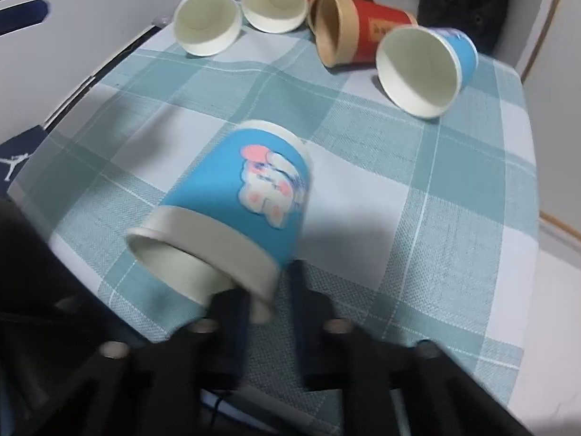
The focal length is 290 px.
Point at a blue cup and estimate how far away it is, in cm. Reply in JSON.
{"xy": [225, 228], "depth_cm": 9.8}
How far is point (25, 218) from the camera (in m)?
0.193
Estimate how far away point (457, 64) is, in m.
0.151
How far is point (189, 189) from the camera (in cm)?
11.0
